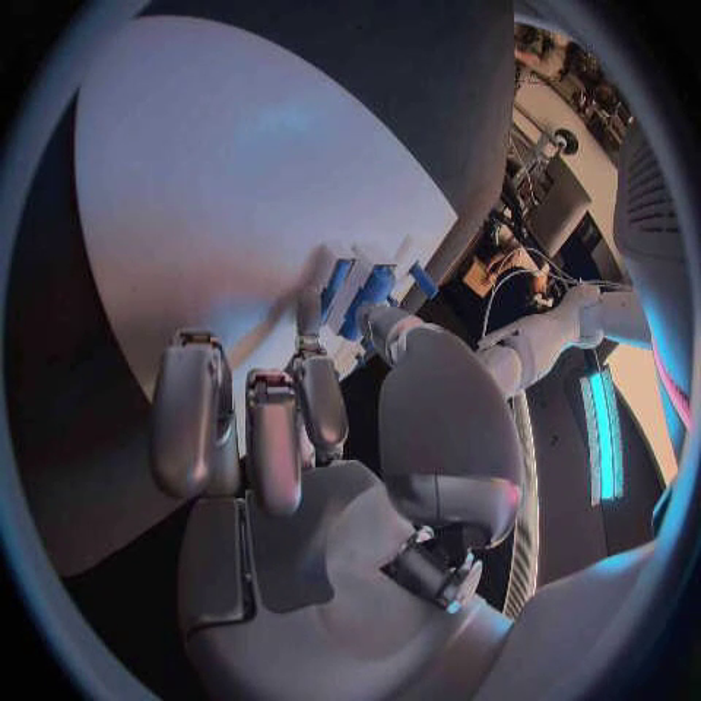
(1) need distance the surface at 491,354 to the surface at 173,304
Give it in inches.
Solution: My estimate is 15.8 inches.
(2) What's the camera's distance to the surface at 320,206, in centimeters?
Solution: The surface at 320,206 sits about 8.8 centimeters away.
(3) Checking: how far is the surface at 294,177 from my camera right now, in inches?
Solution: About 2.7 inches from the camera.
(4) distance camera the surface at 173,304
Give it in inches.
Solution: 2.5 inches.
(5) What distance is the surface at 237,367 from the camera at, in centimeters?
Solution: Looks like 12.8 centimeters.
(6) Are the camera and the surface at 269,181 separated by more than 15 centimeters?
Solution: Nope.
